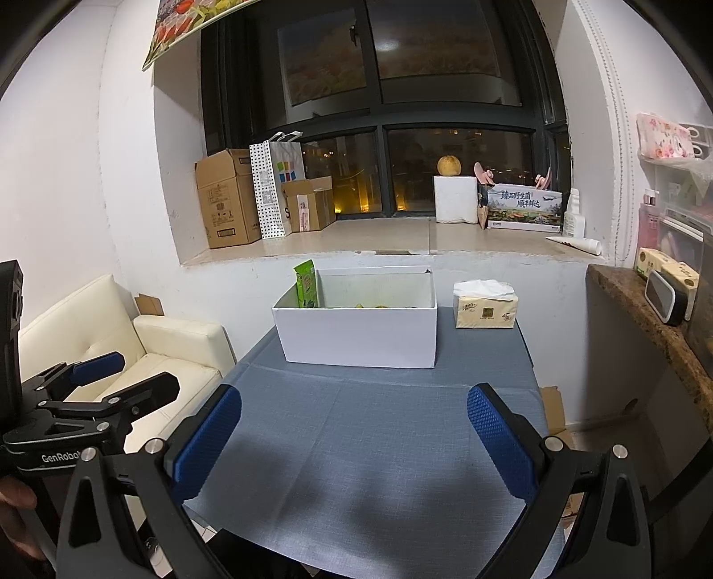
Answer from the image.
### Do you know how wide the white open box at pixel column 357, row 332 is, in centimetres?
28.0 centimetres.

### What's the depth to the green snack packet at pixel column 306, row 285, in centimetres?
58.4 centimetres.

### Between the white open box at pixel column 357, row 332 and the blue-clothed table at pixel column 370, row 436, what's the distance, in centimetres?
17.4 centimetres.

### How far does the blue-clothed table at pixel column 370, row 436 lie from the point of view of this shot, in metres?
0.349 metres.

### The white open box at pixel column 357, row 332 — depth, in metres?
0.454 metres.

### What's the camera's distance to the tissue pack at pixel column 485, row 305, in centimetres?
51.5 centimetres.

